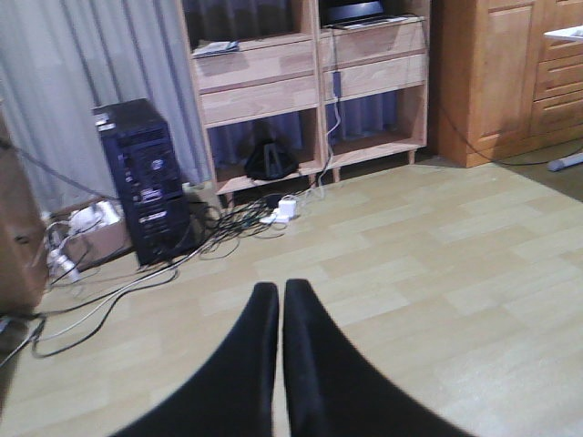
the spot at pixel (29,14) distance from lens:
2.05 m.
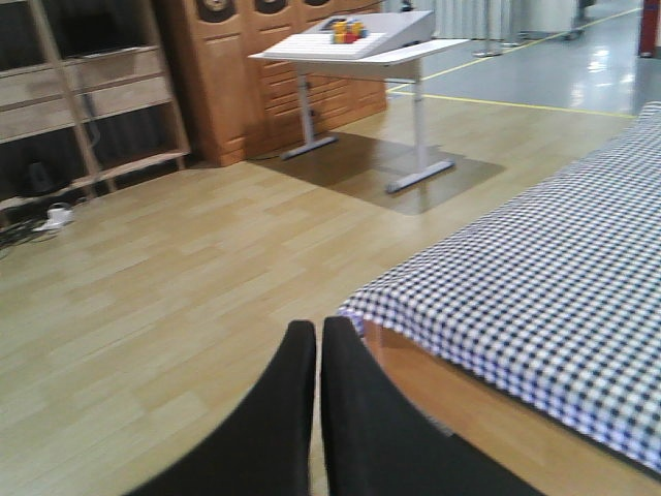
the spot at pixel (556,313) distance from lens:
0.82 m.
